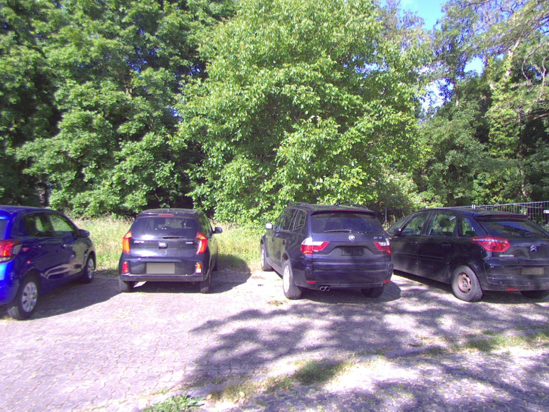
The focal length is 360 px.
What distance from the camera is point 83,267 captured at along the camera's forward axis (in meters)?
7.00

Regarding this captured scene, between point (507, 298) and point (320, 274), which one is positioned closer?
point (320, 274)

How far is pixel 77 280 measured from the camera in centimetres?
712

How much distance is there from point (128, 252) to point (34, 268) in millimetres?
1486

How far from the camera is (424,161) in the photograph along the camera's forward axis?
2960cm

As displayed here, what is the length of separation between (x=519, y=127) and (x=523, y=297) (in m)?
32.6

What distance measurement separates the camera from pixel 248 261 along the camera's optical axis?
9500 mm

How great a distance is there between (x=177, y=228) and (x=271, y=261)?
253cm

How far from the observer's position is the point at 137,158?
16.4 metres

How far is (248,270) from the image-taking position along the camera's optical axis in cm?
904

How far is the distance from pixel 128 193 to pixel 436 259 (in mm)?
13913

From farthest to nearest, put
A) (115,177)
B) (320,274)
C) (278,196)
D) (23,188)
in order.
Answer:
(23,188), (115,177), (278,196), (320,274)

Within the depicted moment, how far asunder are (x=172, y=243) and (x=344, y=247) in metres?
2.93

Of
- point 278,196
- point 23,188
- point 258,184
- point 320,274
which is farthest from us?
point 23,188

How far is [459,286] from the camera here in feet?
22.3

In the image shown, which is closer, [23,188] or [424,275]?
[424,275]

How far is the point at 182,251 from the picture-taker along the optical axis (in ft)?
20.4

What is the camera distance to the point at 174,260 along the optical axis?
6176 mm

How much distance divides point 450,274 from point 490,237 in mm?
1038

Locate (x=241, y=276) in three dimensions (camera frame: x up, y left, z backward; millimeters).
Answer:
(-1543, 755, -8331)

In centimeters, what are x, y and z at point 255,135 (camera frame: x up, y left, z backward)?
(280, 81, -1522)

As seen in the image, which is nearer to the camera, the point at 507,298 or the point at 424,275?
the point at 507,298

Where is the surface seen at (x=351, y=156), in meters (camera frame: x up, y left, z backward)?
(1.93, -3.12, -14.94)
